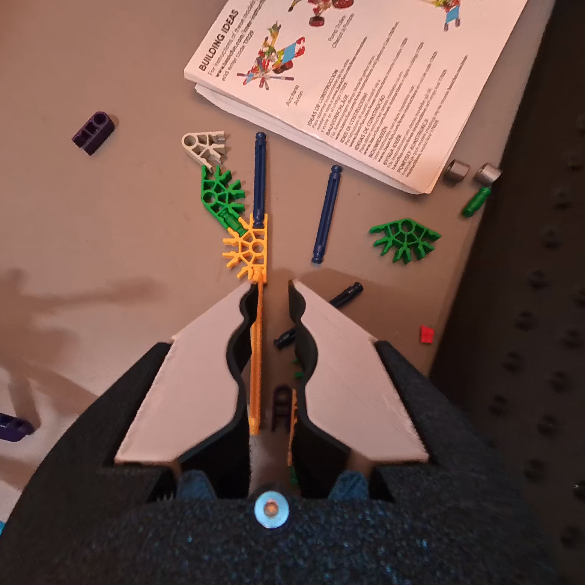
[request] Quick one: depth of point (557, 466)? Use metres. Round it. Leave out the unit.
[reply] 0.14
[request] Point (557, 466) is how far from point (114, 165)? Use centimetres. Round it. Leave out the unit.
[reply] 27
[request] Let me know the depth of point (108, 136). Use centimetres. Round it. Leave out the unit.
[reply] 17
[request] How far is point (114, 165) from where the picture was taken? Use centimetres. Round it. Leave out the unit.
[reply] 17
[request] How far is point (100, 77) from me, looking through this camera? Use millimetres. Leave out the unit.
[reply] 179
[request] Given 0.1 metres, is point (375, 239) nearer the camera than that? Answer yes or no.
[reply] no
